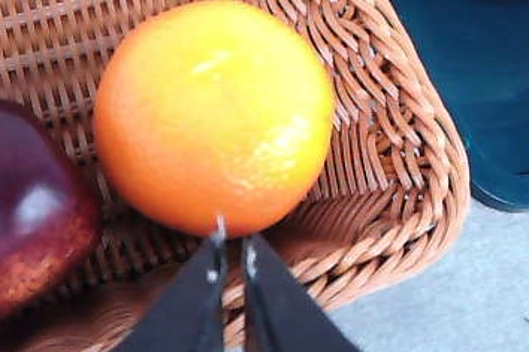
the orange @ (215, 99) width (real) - 7.2 cm
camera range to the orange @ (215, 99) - 19.6 cm
